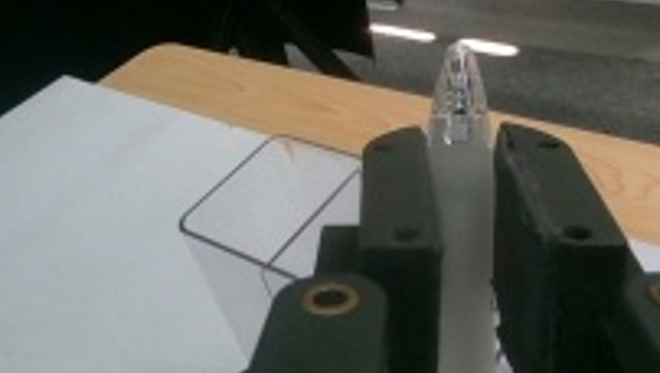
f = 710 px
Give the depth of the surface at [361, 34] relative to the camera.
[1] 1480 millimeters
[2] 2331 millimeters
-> [1]
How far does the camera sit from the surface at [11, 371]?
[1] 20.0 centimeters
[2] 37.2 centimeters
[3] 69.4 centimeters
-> [2]
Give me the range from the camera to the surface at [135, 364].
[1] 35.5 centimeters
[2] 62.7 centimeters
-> [1]
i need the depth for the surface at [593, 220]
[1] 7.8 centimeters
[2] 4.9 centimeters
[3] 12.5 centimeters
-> [1]
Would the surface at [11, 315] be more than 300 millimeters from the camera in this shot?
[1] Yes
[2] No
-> [1]
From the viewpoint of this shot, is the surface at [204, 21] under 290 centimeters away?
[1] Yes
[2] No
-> [1]
